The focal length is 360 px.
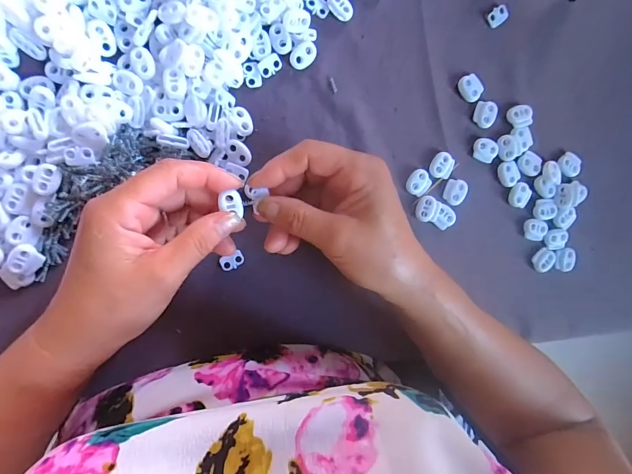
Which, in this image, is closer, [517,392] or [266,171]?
[266,171]

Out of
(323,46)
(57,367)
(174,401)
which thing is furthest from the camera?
(323,46)

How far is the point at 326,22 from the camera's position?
0.281 meters

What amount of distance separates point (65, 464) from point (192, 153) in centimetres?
19.8

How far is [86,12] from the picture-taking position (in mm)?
251

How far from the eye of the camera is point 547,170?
315 millimetres

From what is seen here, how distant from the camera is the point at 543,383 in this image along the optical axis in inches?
11.03

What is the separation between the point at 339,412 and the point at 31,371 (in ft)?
0.545

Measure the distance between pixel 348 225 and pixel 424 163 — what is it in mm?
129

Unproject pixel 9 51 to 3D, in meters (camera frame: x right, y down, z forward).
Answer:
(-0.210, -0.127, 0.244)

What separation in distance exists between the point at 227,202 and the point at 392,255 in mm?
112

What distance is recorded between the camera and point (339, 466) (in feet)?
0.547

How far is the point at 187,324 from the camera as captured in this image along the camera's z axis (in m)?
0.285

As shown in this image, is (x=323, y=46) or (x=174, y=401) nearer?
(x=174, y=401)

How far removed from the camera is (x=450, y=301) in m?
0.244

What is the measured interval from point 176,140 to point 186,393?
0.174 m

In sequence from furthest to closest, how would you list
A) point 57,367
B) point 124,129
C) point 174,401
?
point 124,129
point 174,401
point 57,367

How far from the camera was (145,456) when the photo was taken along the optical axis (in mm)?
160

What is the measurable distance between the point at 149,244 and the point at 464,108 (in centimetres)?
27.2

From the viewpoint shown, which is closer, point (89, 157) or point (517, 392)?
point (89, 157)

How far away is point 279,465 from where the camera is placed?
0.172 metres

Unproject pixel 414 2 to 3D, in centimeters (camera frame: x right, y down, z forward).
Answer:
(8.1, -19.1, 28.9)

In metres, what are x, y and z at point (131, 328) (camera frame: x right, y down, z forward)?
(-0.107, 0.053, 0.208)
